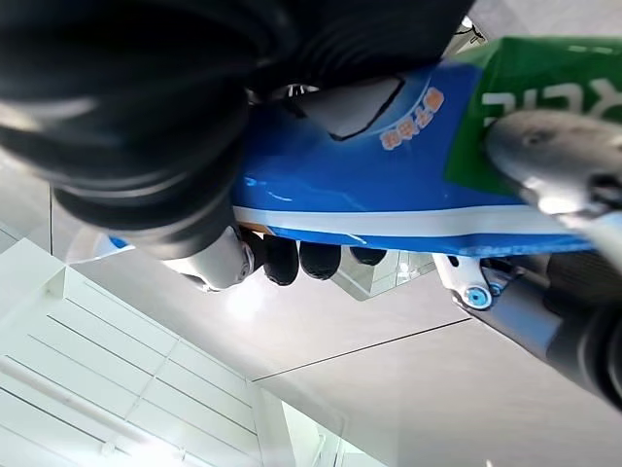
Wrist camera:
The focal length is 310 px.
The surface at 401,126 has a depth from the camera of 8 centimetres.
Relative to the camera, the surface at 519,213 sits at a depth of 7 centimetres.
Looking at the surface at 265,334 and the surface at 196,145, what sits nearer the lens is the surface at 196,145.
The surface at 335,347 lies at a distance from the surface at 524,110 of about 109 centimetres.
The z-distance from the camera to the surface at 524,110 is 7 centimetres.
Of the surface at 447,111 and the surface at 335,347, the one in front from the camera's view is the surface at 447,111.
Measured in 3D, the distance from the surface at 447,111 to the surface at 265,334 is 116 centimetres.
